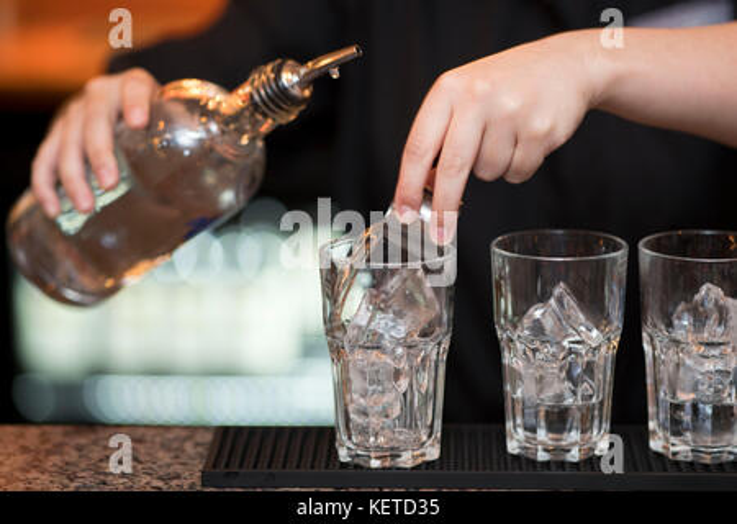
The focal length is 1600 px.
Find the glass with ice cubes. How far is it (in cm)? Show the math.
Location: (387, 346)
Endpoints: (384, 225), (390, 465)
Size in pixels = √((390 - 384)² + (465 - 225)²) = 240 px
True size ≈ 13.8 cm
Depth = focal length · true size / size in pixels = 1600 · 13.8 / 240 = 92.0 cm
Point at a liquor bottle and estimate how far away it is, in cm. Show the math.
Location: (164, 180)
Endpoints: (33, 282), (357, 46)
Size in pixels = √((357 - 33)² + (282 - 46)²) = 401 px
True size ≈ 26.5 cm
Depth = focal length · true size / size in pixels = 1600 · 26.5 / 401 = 105.7 cm
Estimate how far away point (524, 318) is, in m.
0.91
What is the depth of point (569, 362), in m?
0.92
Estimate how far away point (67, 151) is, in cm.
108.0
